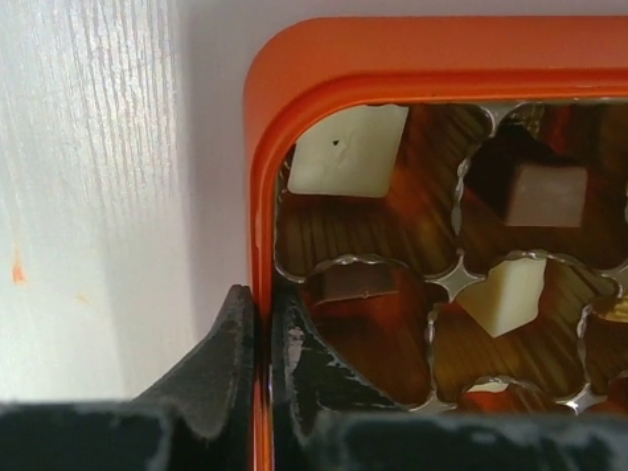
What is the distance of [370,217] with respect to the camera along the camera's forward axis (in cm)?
15.0

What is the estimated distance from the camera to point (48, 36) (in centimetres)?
13.8

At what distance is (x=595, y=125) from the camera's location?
0.460ft

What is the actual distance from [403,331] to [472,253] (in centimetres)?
3.3

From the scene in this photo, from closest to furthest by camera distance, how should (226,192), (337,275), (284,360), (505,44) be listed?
(284,360) < (505,44) < (337,275) < (226,192)

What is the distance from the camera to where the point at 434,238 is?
0.146 m

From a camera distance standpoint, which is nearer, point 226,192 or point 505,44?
point 505,44

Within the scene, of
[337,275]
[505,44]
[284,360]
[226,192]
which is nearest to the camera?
[284,360]

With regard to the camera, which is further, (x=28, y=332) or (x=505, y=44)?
(x=28, y=332)

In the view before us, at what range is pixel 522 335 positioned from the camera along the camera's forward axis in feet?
0.579

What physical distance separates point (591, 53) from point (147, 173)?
114mm

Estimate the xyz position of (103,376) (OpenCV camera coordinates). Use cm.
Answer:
(-7.5, 5.0, 19.8)

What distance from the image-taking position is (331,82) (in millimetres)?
104

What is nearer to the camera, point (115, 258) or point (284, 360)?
point (284, 360)

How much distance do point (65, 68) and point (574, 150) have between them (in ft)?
0.429

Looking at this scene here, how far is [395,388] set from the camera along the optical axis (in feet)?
0.521

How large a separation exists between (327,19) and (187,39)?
0.036 metres

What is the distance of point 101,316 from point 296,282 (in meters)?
0.084

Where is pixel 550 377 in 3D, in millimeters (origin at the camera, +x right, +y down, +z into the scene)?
(70, 42, 177)

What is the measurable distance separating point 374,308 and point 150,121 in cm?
8.1

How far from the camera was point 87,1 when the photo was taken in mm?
135

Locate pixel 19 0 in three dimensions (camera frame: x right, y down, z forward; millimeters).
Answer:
(-72, -57, 133)

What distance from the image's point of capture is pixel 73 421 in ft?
0.107
